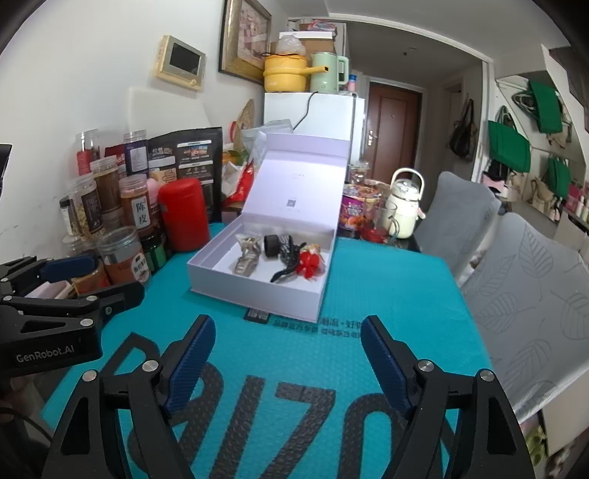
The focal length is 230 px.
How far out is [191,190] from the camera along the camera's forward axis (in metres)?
0.445

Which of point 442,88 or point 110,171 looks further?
point 442,88

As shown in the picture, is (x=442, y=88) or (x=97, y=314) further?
(x=442, y=88)

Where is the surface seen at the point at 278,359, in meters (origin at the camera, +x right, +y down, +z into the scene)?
(-0.019, 0.154, 0.271)

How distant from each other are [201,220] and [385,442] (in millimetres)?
513

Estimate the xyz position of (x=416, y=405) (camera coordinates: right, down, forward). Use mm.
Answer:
(42, 55, 56)

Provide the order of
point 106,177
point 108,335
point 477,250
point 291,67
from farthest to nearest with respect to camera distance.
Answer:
point 291,67
point 477,250
point 106,177
point 108,335

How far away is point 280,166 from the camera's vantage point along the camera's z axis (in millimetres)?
590

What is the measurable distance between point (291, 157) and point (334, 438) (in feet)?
1.995

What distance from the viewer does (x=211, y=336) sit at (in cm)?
10.6

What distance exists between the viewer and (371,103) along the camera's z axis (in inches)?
128.70

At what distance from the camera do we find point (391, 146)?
11.463 feet

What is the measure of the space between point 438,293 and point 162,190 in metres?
0.605

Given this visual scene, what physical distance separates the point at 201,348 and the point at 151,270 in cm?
40.7

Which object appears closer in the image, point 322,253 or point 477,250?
point 322,253

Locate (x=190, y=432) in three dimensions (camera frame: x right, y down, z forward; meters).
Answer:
(-0.111, 0.204, 0.165)

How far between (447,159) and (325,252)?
2706 millimetres

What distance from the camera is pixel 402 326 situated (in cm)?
32.6

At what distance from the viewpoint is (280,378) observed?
246 millimetres

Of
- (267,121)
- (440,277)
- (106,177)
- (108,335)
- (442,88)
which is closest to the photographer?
(108,335)

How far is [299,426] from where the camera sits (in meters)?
0.191

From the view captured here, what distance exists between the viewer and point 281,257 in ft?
1.574

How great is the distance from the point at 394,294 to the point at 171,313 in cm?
38.9
